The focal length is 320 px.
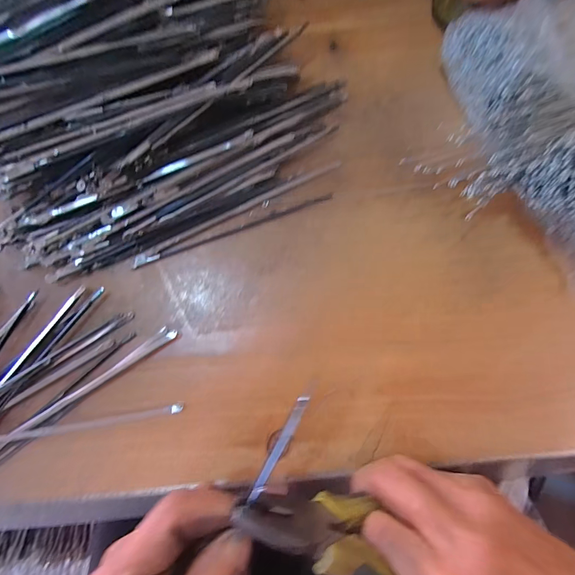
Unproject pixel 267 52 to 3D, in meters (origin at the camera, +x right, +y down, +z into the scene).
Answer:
(-0.015, -0.184, 0.248)

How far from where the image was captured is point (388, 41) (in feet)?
0.926

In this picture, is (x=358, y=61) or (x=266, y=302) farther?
(x=358, y=61)

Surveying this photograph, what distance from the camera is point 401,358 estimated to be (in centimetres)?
23.8

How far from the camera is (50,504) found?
22.2 centimetres

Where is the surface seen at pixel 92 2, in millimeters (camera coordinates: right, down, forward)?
(-134, -195, 217)

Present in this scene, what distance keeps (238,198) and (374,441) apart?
0.211 m

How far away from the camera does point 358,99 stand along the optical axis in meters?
0.274

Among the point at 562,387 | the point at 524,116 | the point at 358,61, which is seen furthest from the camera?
the point at 358,61

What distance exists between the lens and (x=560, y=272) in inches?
9.37

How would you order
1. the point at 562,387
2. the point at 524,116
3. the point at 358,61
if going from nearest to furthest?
the point at 524,116 < the point at 562,387 < the point at 358,61

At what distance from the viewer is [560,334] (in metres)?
0.237

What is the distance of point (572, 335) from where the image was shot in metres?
0.237

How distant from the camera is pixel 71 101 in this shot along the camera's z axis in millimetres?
227

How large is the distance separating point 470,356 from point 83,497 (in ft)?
0.973

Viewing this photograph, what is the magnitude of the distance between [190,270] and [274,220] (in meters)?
0.078

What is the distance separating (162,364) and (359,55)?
31.2cm

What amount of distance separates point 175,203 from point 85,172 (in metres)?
0.065

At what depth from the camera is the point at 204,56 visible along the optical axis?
0.246 m

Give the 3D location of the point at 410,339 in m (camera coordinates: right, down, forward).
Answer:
(0.093, 0.040, 0.239)

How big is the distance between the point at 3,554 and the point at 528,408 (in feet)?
3.150

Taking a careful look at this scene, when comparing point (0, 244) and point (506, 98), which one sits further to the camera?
point (0, 244)
